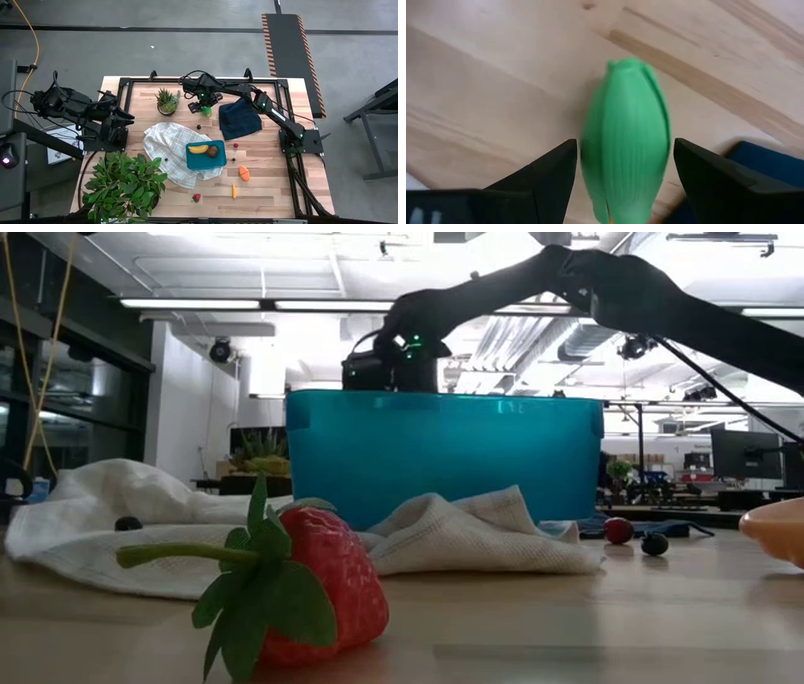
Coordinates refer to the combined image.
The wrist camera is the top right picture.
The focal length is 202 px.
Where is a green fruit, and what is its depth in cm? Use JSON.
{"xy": [625, 137], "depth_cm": 9.2}
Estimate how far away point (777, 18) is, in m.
0.111
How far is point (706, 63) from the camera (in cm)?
12.0
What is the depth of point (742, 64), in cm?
12.0
